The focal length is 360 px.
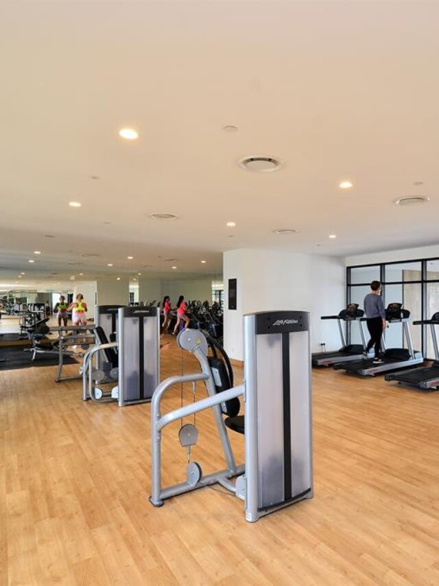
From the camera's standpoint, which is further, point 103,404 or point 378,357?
point 378,357

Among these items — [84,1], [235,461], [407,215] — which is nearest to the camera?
[84,1]

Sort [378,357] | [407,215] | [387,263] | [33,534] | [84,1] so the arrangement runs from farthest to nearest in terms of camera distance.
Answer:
[387,263] > [378,357] > [407,215] > [33,534] > [84,1]

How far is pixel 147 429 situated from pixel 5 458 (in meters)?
1.36

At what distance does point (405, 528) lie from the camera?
219cm

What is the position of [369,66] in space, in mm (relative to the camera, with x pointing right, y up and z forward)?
(744, 1120, 1764)

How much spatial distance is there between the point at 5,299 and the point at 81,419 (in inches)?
1586

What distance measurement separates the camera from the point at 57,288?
1086 inches

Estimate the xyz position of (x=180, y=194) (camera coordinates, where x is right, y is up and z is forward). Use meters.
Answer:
(-0.43, 1.08, 3.90)

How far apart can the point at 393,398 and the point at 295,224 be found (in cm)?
294

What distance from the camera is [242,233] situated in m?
6.24

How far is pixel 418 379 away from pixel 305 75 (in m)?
5.30

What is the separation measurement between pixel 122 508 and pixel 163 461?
0.75 m

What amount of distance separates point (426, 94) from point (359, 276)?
8.24m

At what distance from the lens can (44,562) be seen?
6.30ft

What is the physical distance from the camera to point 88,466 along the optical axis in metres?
3.05

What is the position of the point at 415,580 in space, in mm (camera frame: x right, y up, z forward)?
(981, -1436, 1780)

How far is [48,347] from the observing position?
9.57 meters

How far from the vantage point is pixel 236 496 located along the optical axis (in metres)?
2.41

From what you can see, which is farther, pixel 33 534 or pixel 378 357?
pixel 378 357

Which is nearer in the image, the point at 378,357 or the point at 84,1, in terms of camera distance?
the point at 84,1

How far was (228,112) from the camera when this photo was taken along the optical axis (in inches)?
86.5

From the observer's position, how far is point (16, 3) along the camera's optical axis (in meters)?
1.39
